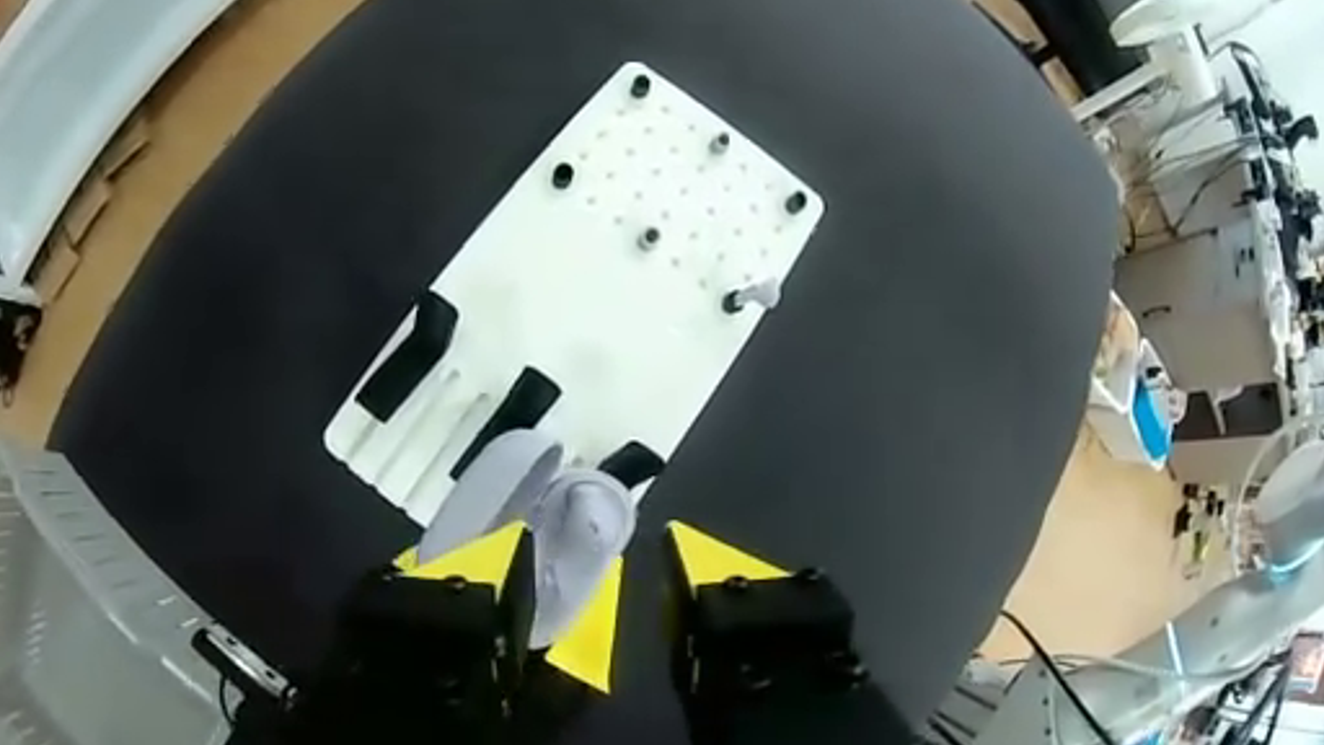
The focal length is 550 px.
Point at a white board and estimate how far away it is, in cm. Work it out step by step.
Pixel: (557, 288)
Edges: (469, 241), (695, 418)
Span in pixels = √((695 - 469)² + (418 - 241)²) = 287 px
Physical span ≈ 15.8 cm
Depth = focal length × physical span / span in pixels = 550 × 15.8 / 287 = 30.3 cm
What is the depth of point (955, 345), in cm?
34.2
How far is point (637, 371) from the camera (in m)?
0.296
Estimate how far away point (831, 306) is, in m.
0.327
